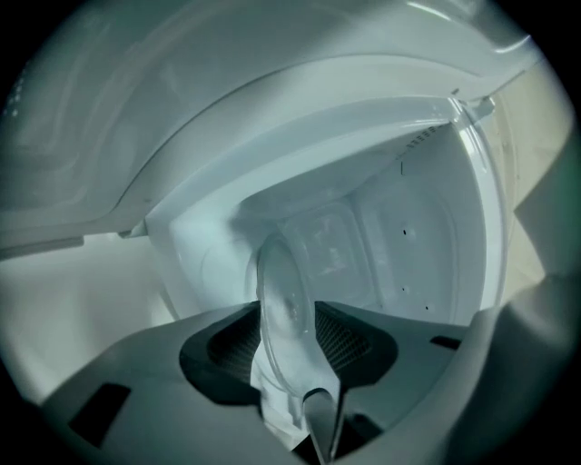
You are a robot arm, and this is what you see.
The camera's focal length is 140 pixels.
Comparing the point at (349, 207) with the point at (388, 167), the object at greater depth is the point at (349, 207).
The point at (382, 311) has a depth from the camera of 0.267 m.
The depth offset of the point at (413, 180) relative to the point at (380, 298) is -0.185 m.
